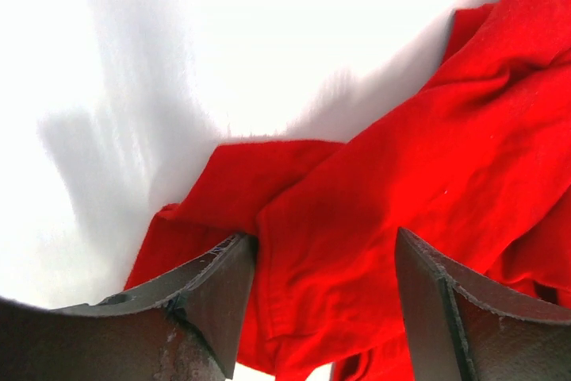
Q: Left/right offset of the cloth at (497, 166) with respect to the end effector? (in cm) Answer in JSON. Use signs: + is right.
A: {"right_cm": 9.1}
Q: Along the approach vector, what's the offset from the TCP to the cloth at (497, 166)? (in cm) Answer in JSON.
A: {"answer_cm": 4.4}
